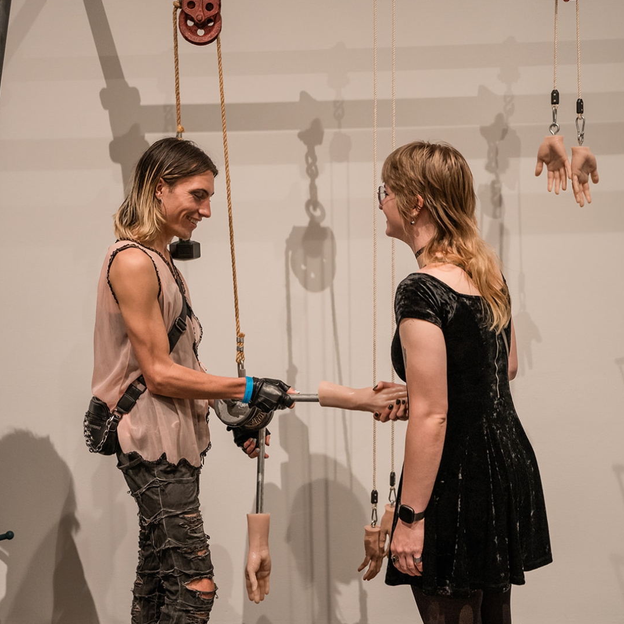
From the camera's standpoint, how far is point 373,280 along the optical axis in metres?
2.87

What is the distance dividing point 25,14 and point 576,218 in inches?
93.7

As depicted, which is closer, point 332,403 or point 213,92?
point 332,403

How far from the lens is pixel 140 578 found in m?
2.15

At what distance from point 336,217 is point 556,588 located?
176 centimetres

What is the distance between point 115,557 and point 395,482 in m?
1.21

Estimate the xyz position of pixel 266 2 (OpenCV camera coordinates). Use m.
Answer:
(-0.18, -1.24, 2.93)

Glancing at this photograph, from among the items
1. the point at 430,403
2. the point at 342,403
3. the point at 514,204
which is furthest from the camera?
the point at 514,204

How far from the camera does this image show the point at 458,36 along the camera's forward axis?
2.89 meters

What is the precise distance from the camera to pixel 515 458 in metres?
1.76

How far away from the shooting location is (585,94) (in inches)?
114

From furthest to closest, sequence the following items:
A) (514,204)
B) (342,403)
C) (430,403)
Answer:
1. (514,204)
2. (342,403)
3. (430,403)

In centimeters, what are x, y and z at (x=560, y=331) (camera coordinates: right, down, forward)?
(100, 8, 293)

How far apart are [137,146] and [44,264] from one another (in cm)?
62

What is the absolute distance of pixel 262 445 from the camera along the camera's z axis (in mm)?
2295

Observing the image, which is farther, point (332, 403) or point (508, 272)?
point (508, 272)

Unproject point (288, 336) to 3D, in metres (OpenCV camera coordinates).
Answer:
(-0.10, 0.10, 2.96)

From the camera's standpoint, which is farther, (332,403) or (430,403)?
(332,403)

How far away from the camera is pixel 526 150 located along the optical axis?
289 cm

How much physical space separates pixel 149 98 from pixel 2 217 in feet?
2.55

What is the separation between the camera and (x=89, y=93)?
2.97m

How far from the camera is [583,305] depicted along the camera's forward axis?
9.61 ft

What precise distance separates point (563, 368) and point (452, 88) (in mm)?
1207
